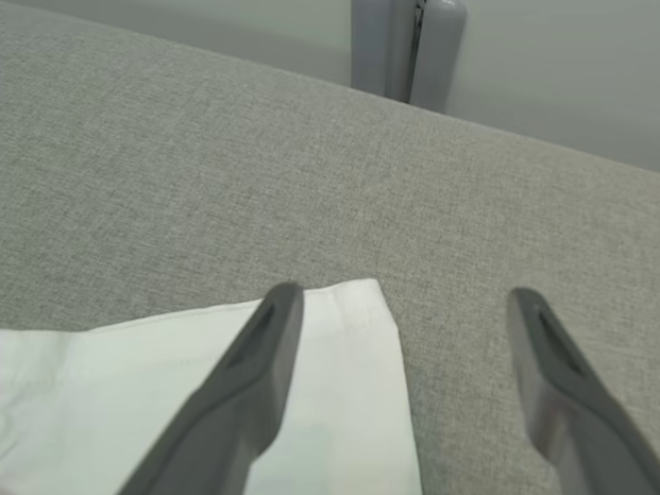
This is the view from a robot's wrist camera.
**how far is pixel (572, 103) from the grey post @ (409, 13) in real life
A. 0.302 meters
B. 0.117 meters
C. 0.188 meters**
C. 0.188 meters

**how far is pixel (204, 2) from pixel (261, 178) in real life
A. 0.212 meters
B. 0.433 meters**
B. 0.433 meters

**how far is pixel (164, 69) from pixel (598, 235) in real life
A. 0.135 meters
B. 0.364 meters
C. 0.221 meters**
C. 0.221 meters

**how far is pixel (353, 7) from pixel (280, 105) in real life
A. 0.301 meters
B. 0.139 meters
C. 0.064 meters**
A. 0.301 meters

